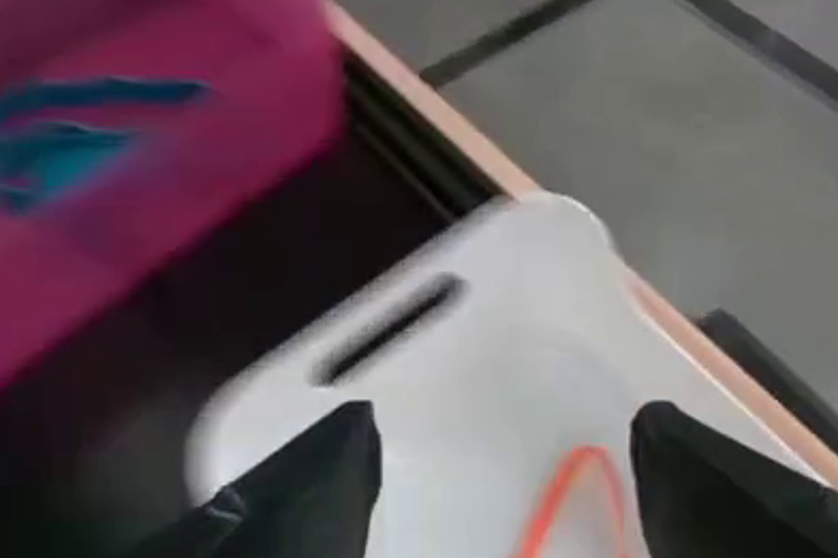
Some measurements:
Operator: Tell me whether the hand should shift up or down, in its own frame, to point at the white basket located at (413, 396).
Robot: down
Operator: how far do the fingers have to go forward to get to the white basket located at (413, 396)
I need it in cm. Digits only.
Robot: 12.3
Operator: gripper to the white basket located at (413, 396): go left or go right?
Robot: left
